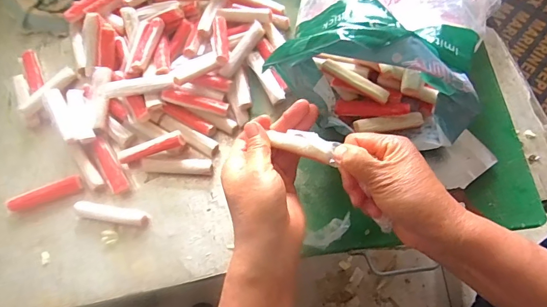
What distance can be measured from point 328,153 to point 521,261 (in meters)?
0.181

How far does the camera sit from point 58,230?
0.512 meters

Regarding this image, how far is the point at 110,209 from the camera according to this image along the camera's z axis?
0.513 m

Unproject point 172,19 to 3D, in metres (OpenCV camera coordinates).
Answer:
(-0.140, -0.190, 0.577)

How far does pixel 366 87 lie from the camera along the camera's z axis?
0.447 metres

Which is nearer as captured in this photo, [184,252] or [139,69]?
[184,252]

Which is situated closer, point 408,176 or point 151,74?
point 408,176

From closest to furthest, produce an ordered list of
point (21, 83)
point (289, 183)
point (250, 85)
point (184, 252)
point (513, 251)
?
point (513, 251), point (289, 183), point (184, 252), point (250, 85), point (21, 83)

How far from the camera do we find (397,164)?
1.088 ft

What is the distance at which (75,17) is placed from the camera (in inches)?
24.18

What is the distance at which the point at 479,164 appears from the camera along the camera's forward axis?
17.17 inches

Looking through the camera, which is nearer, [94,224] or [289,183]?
[289,183]

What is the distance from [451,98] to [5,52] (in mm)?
642

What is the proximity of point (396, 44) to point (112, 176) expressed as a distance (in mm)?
374

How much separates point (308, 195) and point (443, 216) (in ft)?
0.592

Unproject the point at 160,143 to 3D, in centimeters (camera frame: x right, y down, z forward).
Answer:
(-13.7, -1.2, 50.7)

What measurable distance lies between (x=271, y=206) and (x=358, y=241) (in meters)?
0.150

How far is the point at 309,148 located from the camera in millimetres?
372

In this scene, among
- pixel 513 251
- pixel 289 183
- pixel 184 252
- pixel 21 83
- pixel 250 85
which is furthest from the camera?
pixel 21 83

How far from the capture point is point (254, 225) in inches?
12.96

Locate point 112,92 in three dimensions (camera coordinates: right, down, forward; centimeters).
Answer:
(-20.8, -8.1, 54.3)

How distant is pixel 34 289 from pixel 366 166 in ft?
1.350

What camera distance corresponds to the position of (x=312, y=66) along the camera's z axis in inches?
18.11
